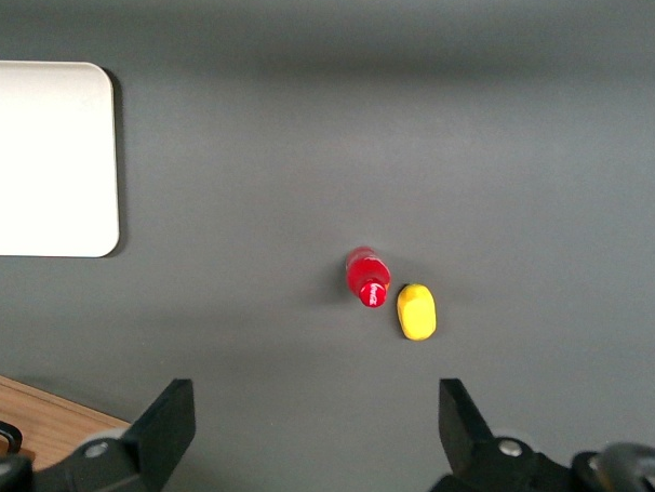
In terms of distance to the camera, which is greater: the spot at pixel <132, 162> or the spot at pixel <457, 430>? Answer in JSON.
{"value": "spot at pixel <132, 162>"}

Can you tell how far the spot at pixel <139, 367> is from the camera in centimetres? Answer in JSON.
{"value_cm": 62.5}

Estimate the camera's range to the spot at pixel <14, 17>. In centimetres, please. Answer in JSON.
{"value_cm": 56.7}

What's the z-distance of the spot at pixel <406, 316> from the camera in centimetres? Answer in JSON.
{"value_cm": 56.5}

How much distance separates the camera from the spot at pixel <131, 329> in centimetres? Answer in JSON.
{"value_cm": 61.8}

